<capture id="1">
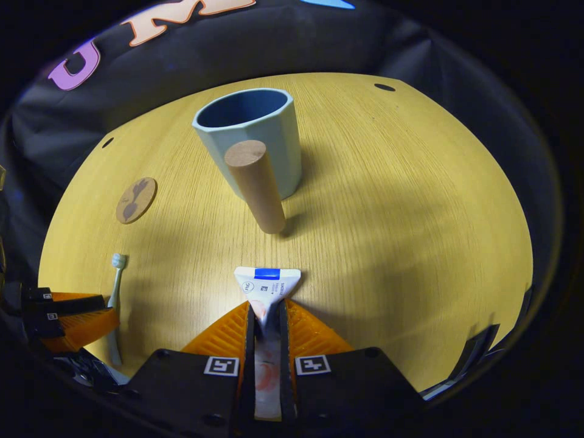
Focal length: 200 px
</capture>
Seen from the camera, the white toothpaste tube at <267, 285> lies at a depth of 5 in.
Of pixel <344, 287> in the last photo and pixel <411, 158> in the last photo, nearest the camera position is pixel <344, 287> in the last photo.
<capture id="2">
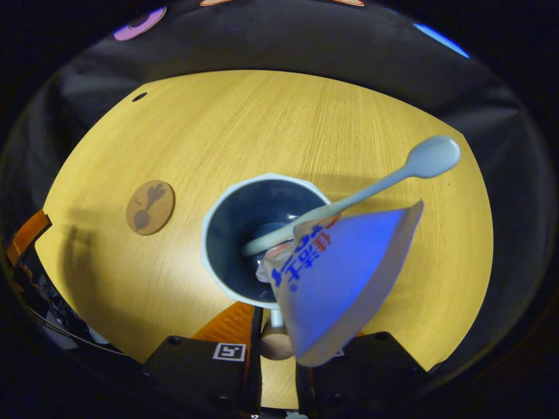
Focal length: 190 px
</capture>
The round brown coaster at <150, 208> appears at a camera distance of 8 in.
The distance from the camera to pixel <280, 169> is 9 in.
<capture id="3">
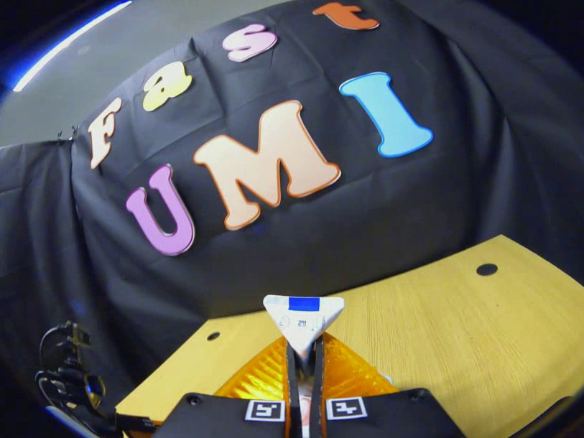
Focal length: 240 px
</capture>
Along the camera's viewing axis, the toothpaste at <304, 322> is 5 in out.
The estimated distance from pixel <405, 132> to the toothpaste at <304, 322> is 26 in.
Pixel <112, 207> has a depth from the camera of 28 in.
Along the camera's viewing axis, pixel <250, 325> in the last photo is 25 in out.
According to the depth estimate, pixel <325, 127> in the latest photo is 26 in from the camera.
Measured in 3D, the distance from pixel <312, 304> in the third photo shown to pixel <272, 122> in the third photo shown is 27 in.
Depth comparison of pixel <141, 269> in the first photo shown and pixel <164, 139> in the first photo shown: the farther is pixel <164, 139> in the first photo shown.
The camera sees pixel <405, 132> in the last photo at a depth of 23 in.
